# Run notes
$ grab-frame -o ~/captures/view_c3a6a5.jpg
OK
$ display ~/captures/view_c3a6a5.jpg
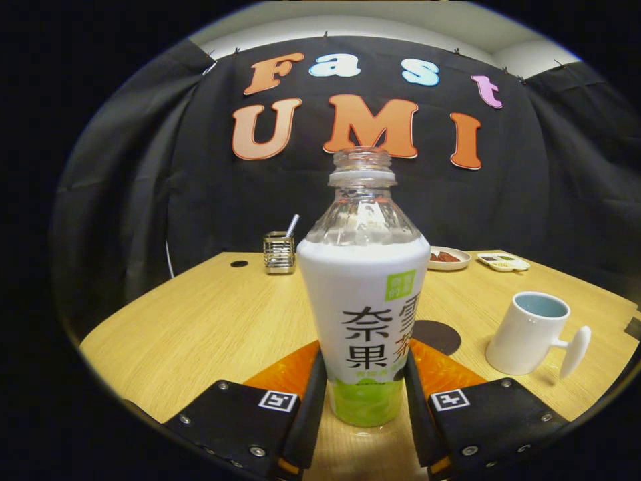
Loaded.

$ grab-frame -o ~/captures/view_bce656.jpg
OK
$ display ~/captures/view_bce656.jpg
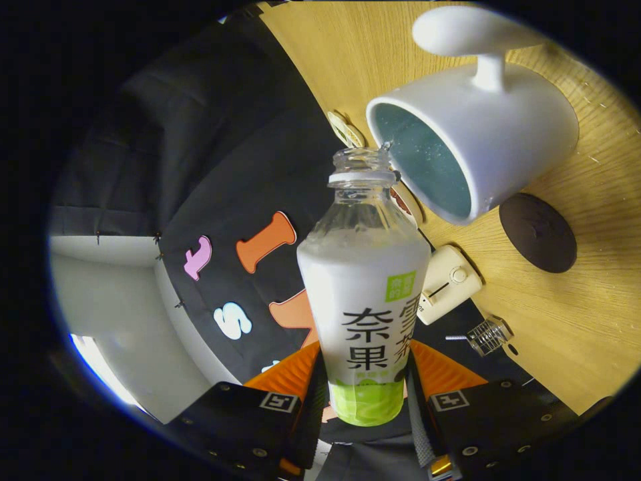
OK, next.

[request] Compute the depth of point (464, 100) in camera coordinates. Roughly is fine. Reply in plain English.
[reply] Point (464, 100) sits about 6 centimetres away.
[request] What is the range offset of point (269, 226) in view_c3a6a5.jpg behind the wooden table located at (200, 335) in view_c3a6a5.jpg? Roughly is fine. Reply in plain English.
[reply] I'd say 52 centimetres.
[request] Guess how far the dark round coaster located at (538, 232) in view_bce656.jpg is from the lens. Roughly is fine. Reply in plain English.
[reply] Around 15 centimetres.
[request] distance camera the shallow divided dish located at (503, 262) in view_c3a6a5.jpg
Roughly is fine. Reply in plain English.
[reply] Looks like 44 centimetres.
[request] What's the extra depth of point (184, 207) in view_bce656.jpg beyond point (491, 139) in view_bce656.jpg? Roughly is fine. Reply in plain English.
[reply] 108 centimetres.
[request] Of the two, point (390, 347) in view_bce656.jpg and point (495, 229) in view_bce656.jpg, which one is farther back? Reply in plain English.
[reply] Point (495, 229) in view_bce656.jpg is further.
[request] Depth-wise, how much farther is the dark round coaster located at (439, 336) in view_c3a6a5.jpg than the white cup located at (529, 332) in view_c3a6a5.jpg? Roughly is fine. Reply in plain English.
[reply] I'd say 12 centimetres.
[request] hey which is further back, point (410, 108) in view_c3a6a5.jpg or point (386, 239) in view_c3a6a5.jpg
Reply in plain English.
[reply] Point (410, 108) in view_c3a6a5.jpg sits farther back.
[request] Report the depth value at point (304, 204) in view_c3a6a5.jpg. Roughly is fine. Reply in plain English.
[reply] About 73 centimetres from the camera.
